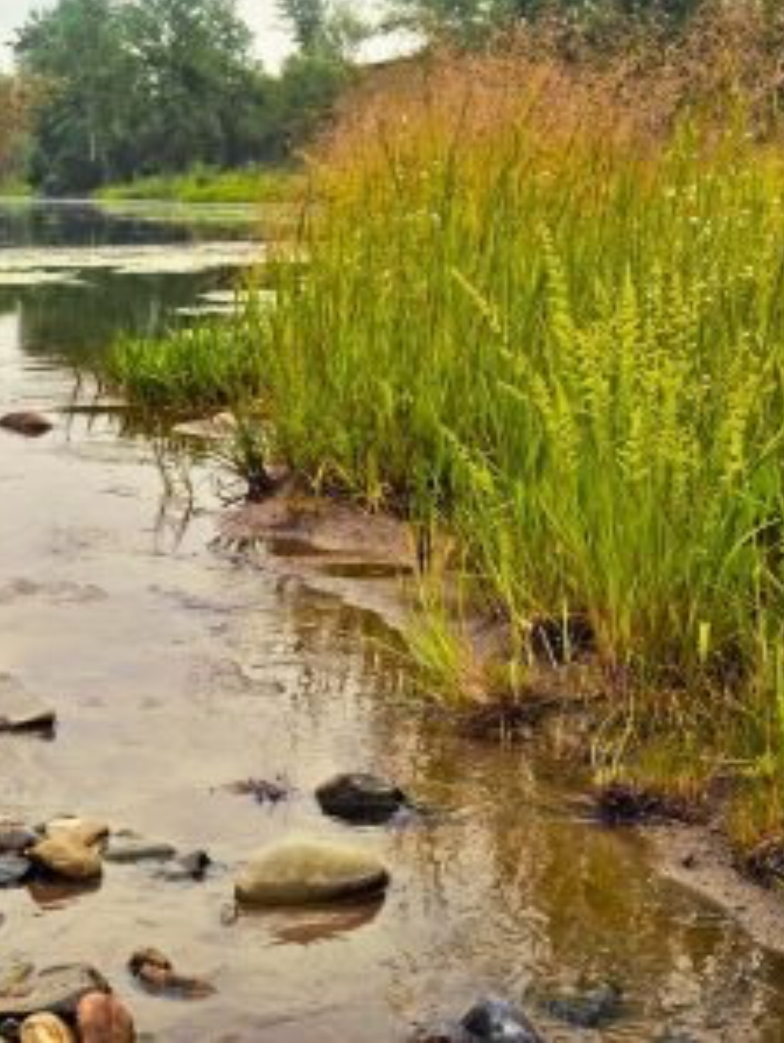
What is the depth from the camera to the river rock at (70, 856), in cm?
426.6
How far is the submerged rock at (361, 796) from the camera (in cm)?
469.5
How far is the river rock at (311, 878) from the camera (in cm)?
413.3
